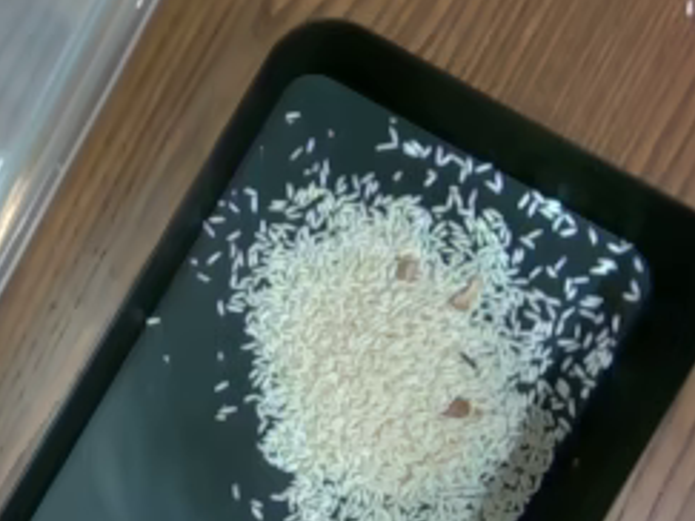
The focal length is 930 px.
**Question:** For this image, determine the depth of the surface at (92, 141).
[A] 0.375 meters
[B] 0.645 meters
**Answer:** A

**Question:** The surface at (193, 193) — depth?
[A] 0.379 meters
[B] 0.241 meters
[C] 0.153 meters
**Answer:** A

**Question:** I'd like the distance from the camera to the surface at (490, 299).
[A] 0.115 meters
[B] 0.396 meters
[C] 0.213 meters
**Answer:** B

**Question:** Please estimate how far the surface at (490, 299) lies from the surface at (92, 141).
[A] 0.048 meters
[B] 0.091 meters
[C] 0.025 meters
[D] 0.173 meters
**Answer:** D

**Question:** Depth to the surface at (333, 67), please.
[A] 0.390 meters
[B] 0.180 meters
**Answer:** A

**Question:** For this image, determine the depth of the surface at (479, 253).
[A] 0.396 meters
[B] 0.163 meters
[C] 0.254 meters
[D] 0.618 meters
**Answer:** A

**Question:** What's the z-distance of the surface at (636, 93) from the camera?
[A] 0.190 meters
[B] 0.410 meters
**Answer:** B

